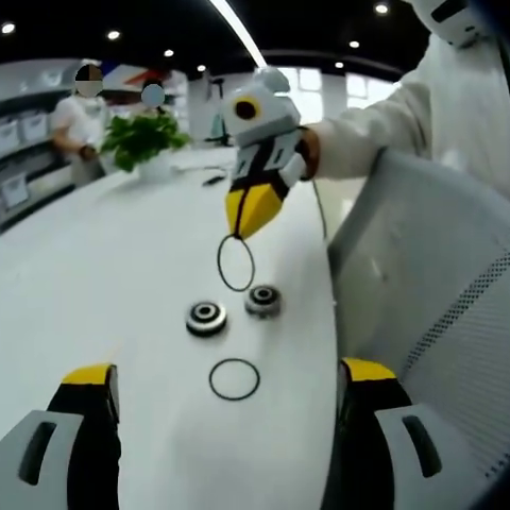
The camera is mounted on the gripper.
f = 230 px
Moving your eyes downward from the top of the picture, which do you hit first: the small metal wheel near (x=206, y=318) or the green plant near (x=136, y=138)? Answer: the green plant
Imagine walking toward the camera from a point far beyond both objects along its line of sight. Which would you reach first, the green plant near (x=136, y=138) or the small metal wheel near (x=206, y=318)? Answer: the green plant
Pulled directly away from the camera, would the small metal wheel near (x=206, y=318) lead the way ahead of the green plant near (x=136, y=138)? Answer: no
